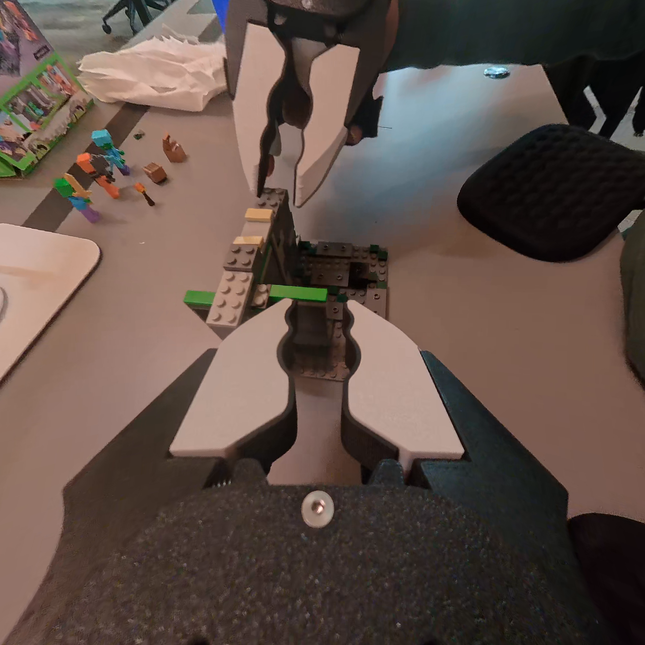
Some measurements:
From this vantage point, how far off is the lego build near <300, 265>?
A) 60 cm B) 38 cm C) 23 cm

C

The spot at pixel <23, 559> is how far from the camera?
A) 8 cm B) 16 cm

B

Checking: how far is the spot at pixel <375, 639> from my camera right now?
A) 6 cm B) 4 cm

B

